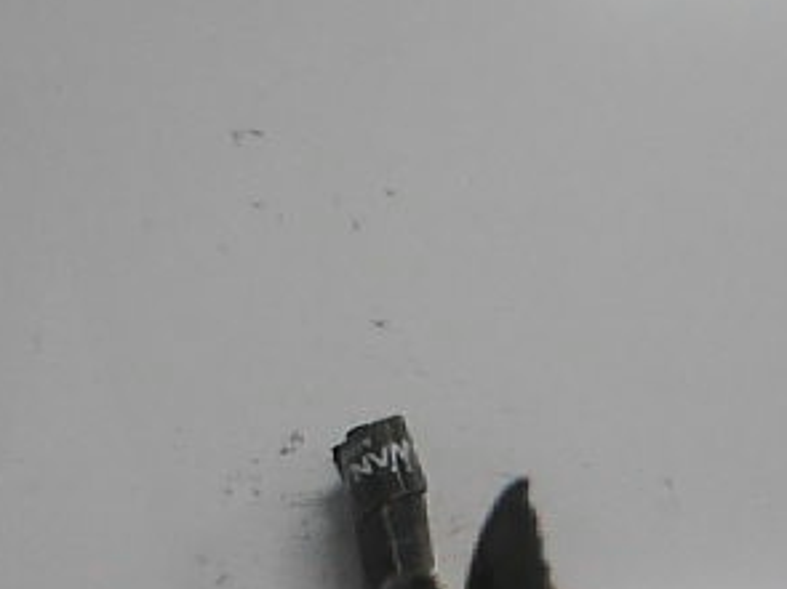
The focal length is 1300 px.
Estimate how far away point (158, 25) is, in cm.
38.3
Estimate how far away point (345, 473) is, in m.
0.33
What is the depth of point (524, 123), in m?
0.38
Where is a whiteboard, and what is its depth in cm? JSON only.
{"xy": [22, 187], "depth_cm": 37.2}
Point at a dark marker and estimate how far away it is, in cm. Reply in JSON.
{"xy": [385, 486], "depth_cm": 32.0}
